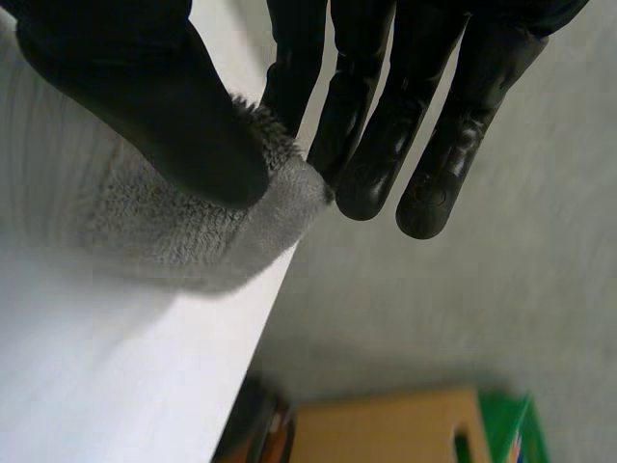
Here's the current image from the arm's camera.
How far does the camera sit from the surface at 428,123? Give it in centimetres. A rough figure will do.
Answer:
64 centimetres.
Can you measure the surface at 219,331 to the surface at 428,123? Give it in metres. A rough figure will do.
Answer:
0.49 metres.
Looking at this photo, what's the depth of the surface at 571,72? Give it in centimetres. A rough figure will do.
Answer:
55 centimetres.
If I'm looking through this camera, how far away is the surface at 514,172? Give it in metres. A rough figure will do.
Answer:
0.66 metres.
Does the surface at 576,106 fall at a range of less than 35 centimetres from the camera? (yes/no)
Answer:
No.
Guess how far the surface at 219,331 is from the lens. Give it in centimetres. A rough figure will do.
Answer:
35 centimetres.
